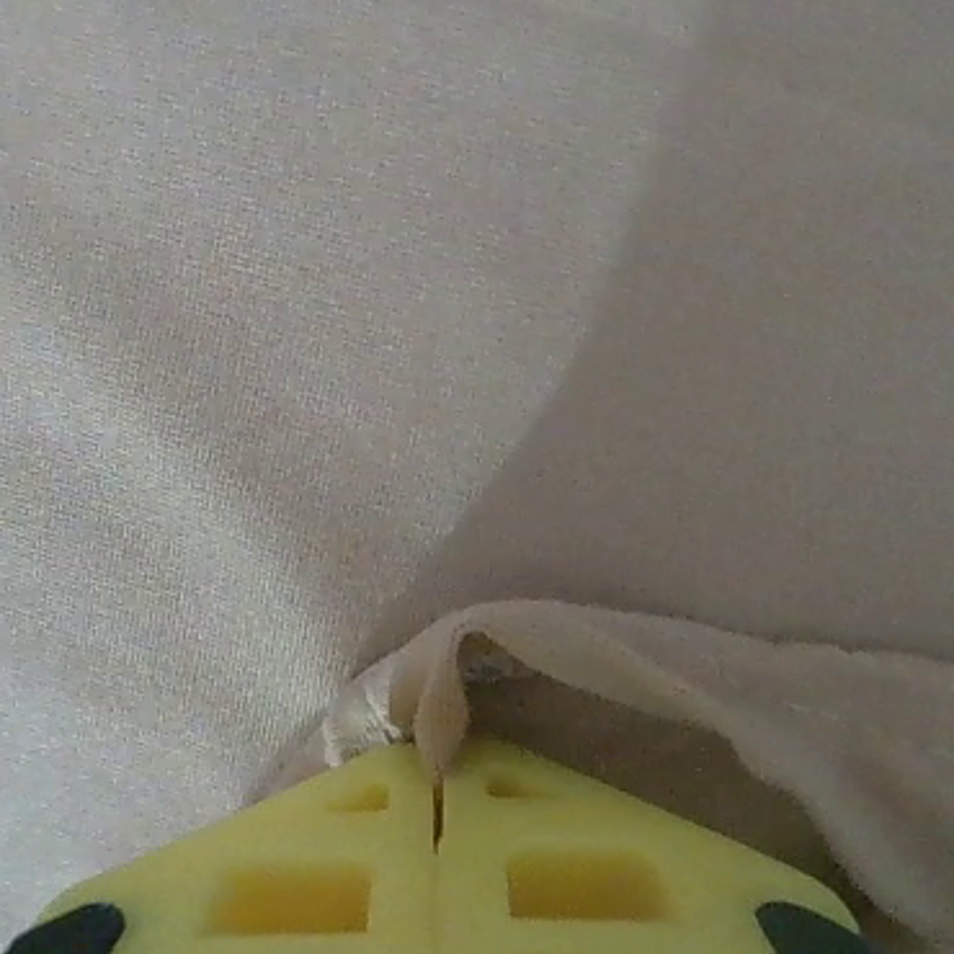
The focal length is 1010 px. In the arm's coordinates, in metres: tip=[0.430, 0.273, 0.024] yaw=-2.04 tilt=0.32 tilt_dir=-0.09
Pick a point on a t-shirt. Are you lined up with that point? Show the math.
T-shirt: at (117, 253)
Spot straight below the gripper: (443, 765)
Error right in the picture ≈ -0.028 m
Error up in the picture ≈ 0.049 m
Picture right, in the arm's axes = (cos(yaw), sin(yaw)) = (cos(-2.04), sin(-2.04)) = (-0.452, -0.892)
Picture up, in the arm's axes = (-sin(yaw), cos(yaw)) = (0.892, -0.452)
Move = error right · picture right + error up · picture up = -0.028 · (-0.452, -0.892) + 0.049 · (0.892, -0.452) = (0.056, 0.003) m
Target = tip + move = (0.430, 0.273) + (0.056, 0.003) = (0.486, 0.276) m
Distance to move = √(0.056² + 0.003²) = 0.056 m
Lined up (within 0.02 m)? 0.056 ≥ 0.02, so no
